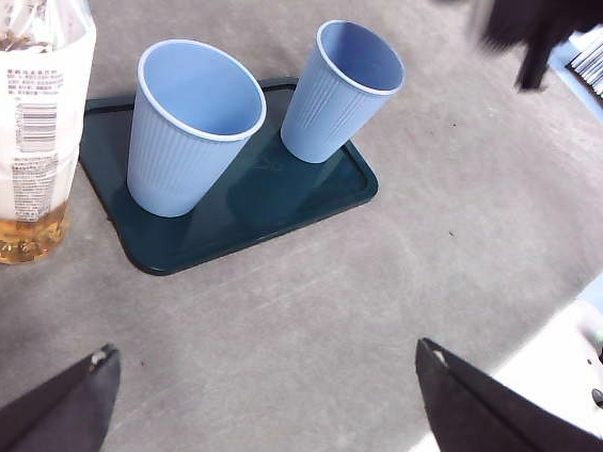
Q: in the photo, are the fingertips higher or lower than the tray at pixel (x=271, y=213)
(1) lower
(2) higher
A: (1)
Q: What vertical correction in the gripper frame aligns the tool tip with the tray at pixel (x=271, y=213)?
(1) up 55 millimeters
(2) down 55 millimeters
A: (2)
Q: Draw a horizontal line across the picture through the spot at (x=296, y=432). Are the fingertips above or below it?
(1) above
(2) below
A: (1)
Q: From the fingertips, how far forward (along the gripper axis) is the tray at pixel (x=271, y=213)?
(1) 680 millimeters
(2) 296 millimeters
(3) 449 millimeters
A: (2)
